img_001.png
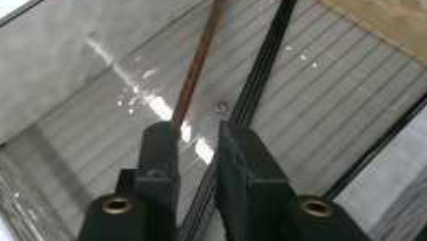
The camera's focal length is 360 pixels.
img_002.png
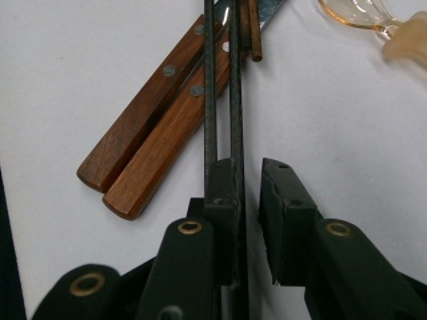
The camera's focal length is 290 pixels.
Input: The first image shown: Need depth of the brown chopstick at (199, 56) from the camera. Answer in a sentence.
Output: The brown chopstick at (199, 56) is at a depth of 23.8 centimetres.
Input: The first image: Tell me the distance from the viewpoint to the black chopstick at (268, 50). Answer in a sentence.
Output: The z-distance from the camera to the black chopstick at (268, 50) is 23.8 centimetres.
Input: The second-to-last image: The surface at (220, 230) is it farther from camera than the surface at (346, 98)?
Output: Nope.
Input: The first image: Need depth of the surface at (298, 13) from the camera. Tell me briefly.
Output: The depth of the surface at (298, 13) is 25.7 centimetres.
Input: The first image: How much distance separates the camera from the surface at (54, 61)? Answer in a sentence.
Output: Looking through the camera, the surface at (54, 61) is about 19.6 centimetres away.
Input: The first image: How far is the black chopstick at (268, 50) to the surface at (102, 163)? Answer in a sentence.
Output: The actual distance between the black chopstick at (268, 50) and the surface at (102, 163) is close to 12.7 centimetres.
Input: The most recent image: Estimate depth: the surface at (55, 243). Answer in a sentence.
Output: Looking through the camera, the surface at (55, 243) is about 12.2 centimetres away.
